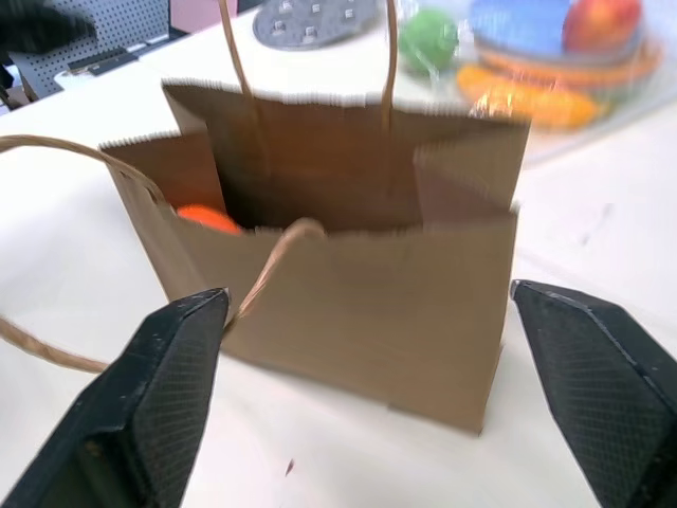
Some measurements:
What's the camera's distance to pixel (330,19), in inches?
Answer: around 25.7 in
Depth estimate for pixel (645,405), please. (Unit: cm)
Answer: around 6.0 cm
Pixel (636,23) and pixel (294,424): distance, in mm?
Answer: around 515 mm
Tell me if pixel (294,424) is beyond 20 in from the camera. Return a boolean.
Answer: false
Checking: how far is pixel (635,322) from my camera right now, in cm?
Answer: around 7.1 cm
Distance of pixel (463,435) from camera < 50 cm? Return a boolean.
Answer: true
